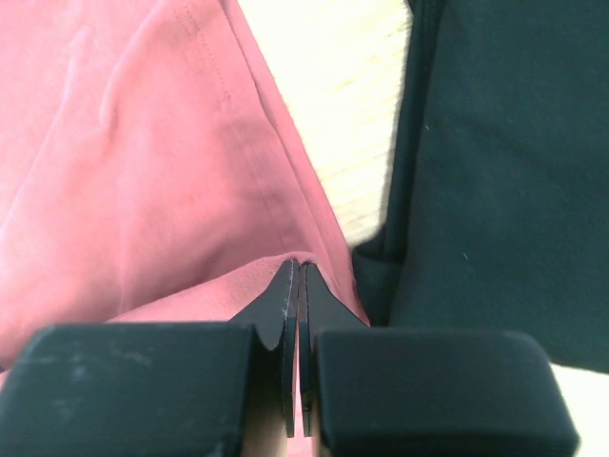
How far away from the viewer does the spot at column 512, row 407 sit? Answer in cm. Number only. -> 3
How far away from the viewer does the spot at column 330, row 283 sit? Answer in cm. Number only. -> 20
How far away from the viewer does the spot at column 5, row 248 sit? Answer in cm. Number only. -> 23
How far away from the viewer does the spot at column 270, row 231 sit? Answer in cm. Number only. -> 21
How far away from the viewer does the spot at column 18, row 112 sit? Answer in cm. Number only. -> 21
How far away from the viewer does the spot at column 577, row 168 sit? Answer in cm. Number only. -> 16
